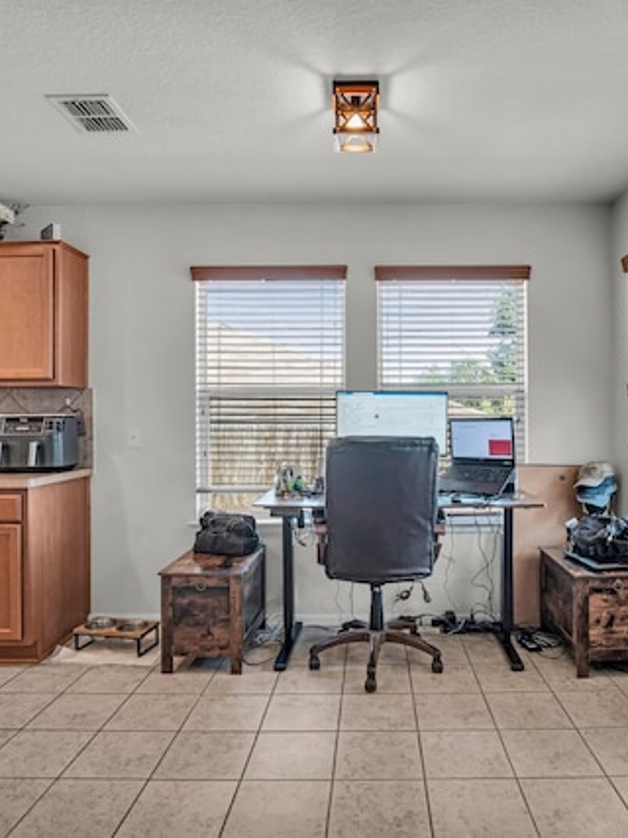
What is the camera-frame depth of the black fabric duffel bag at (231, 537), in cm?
332.8
